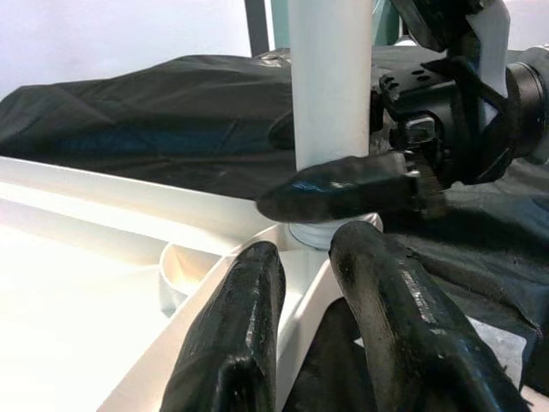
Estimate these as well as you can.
the spot at pixel column 456, row 108 vs the spot at pixel column 244, row 27, which is further away
Use a full sentence.
In this photo, of the spot at pixel column 456, row 108 and the spot at pixel column 244, row 27, the more distant one is the spot at pixel column 244, row 27.
The spot at pixel column 345, row 21 closer than the spot at pixel column 461, row 316? Reply YES or NO.
NO
Is the camera more than 40 centimetres away from the spot at pixel column 161, row 188? Reply YES or NO.
NO
Can you tell me whether the spot at pixel column 336, row 133 or the spot at pixel column 381, row 381 is closer to the camera? Use a full sentence.
For the spot at pixel column 336, row 133 versus the spot at pixel column 381, row 381, closer to the camera is the spot at pixel column 381, row 381.
Estimate the real-world distance between the spot at pixel column 336, row 133 and the spot at pixel column 244, row 27. (Unit: centimetres) Use a full sentence.
The spot at pixel column 336, row 133 and the spot at pixel column 244, row 27 are 80.0 centimetres apart.
